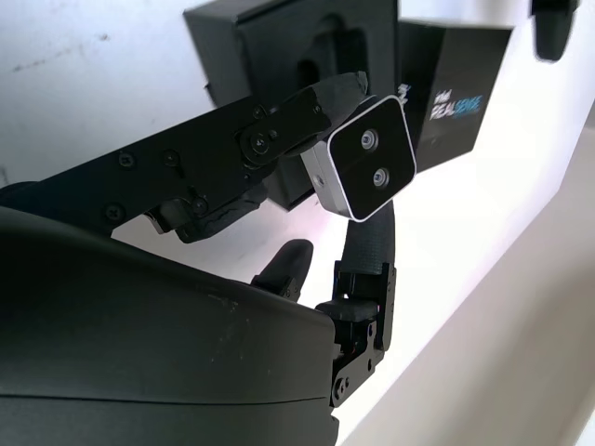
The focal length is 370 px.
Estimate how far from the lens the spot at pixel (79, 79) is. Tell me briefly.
Looks like 13.1 cm.

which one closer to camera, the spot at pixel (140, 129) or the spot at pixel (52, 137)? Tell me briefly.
That's the spot at pixel (52, 137).

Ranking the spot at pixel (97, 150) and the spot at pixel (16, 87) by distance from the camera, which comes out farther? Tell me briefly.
The spot at pixel (97, 150) is farther.

